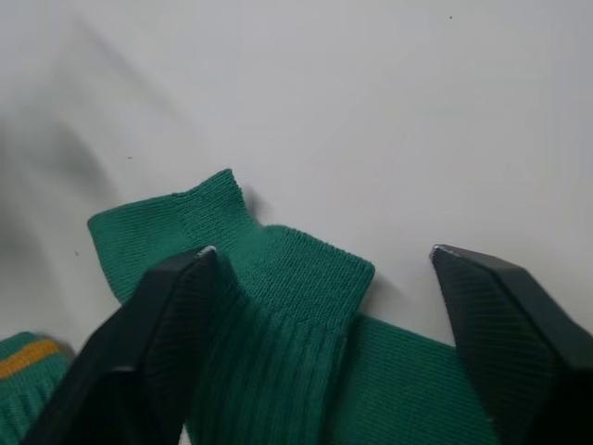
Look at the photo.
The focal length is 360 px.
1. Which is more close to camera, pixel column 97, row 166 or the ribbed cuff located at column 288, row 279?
the ribbed cuff located at column 288, row 279
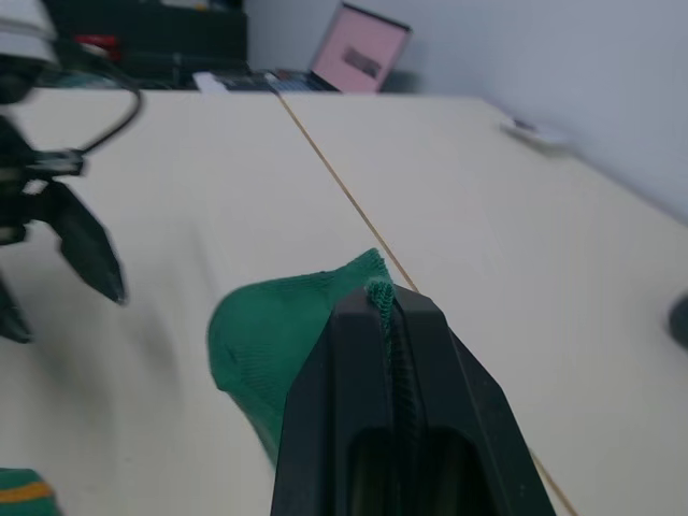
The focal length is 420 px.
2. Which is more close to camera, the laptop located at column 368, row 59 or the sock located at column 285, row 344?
the sock
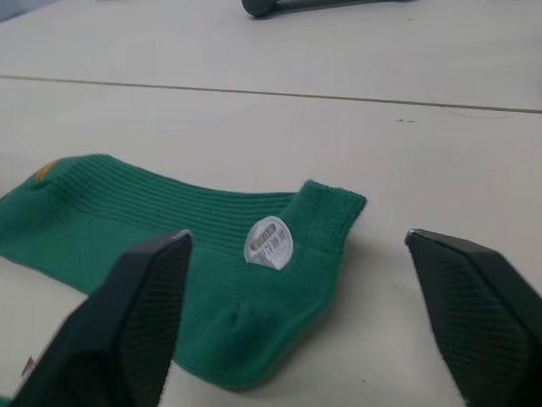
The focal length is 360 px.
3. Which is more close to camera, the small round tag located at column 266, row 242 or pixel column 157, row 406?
pixel column 157, row 406
